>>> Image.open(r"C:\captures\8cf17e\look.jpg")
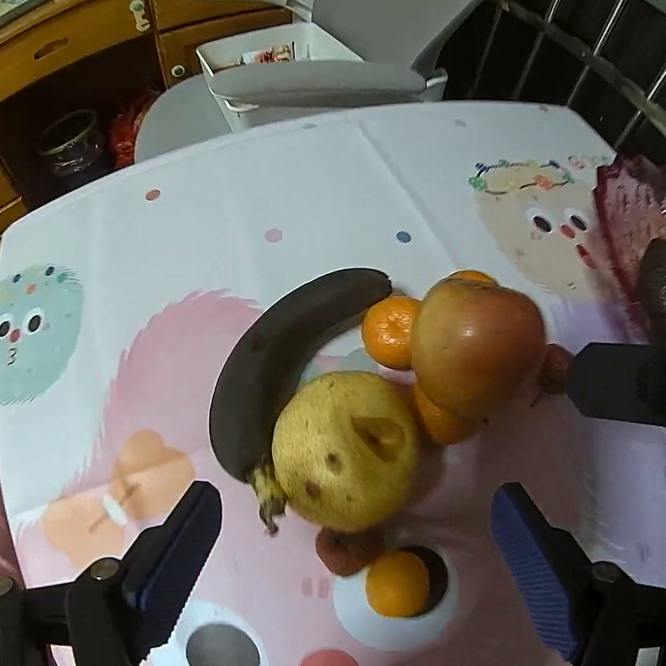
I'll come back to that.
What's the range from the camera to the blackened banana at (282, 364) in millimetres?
207
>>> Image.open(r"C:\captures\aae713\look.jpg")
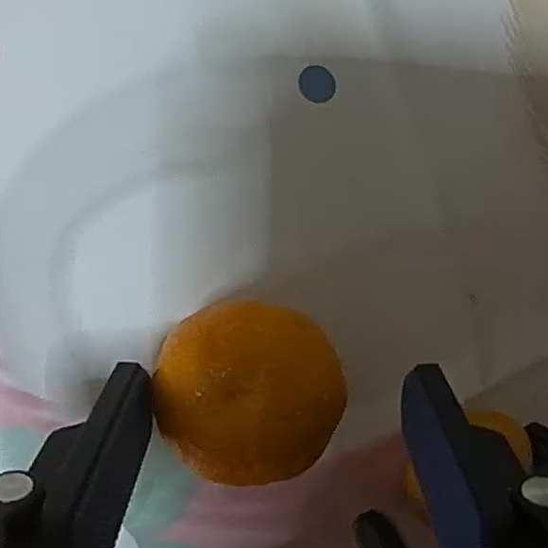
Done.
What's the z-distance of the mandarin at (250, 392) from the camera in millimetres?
108
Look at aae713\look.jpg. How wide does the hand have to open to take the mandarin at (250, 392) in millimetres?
39
